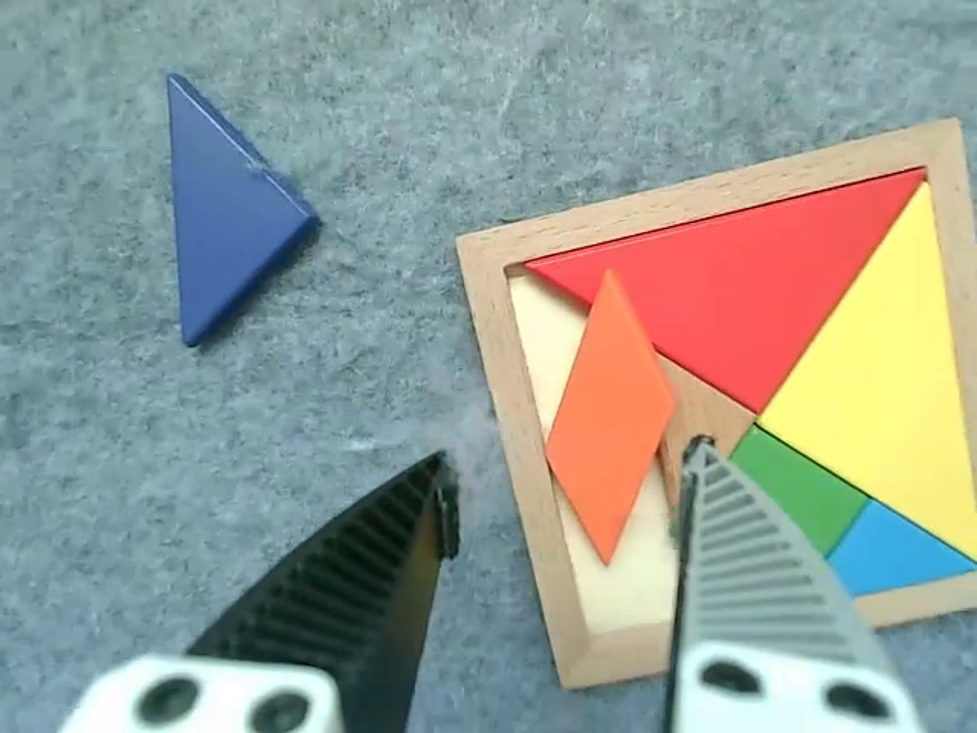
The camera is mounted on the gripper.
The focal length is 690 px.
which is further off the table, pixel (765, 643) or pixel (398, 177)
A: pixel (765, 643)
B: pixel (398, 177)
A
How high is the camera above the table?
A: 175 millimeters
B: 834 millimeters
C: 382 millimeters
A
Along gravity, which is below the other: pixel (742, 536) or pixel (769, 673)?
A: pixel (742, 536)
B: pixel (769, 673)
A
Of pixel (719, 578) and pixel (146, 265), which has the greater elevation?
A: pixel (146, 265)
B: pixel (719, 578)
B
